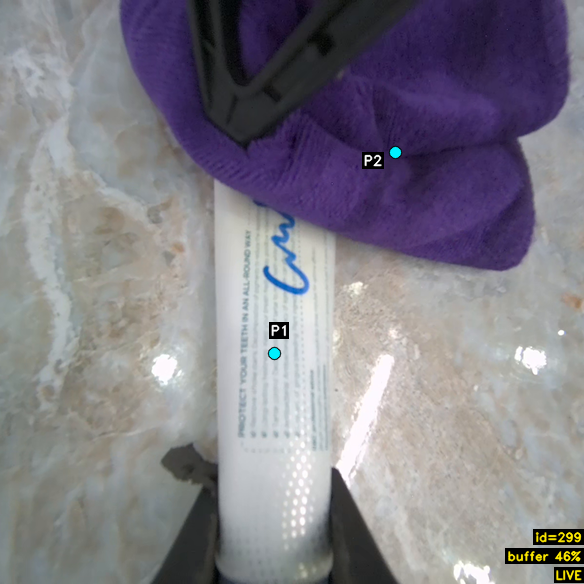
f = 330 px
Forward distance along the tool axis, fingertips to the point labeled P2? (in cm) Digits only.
5.1
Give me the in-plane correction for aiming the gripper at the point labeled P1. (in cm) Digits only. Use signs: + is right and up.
(-0.1, +3.4)
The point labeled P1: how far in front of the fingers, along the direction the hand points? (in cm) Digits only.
1.0
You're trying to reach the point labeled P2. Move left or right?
right
